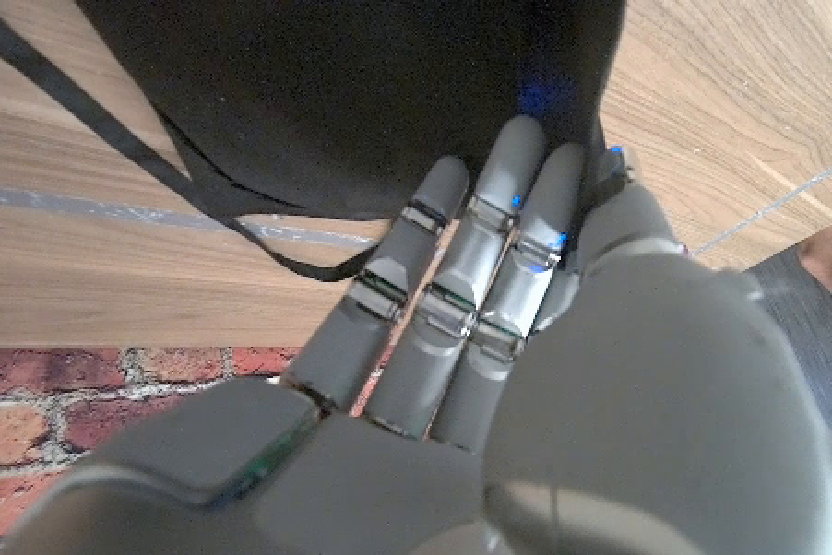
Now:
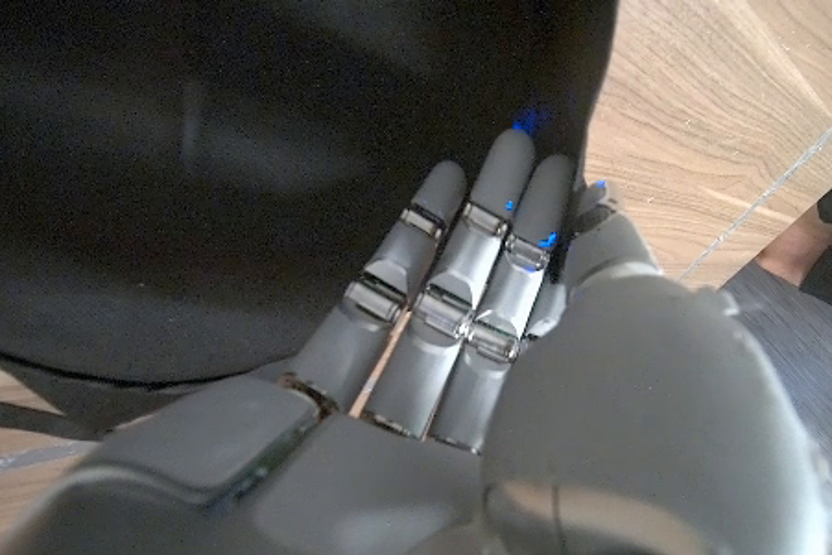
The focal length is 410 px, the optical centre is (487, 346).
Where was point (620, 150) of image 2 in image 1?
[677, 93]
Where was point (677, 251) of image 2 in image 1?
[713, 213]
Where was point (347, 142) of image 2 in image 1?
[460, 25]
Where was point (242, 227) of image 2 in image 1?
[371, 73]
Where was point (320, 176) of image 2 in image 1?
[434, 47]
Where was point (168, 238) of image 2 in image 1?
[322, 67]
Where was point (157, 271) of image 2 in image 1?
[307, 91]
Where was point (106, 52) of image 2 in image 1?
out of view
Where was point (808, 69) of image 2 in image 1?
out of view
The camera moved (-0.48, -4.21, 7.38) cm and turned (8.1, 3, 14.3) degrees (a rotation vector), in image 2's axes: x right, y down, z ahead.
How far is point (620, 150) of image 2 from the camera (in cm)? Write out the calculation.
Same point in image 1: (677, 93)
Lens distortion: small, but non-square pixels can throw off triangulation
Depth by eye ≈ 30.5 cm
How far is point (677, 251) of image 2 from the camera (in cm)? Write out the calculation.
Same point in image 1: (713, 213)
Lens distortion: small, but non-square pixels can throw off triangulation
Depth by eye ≈ 51.9 cm
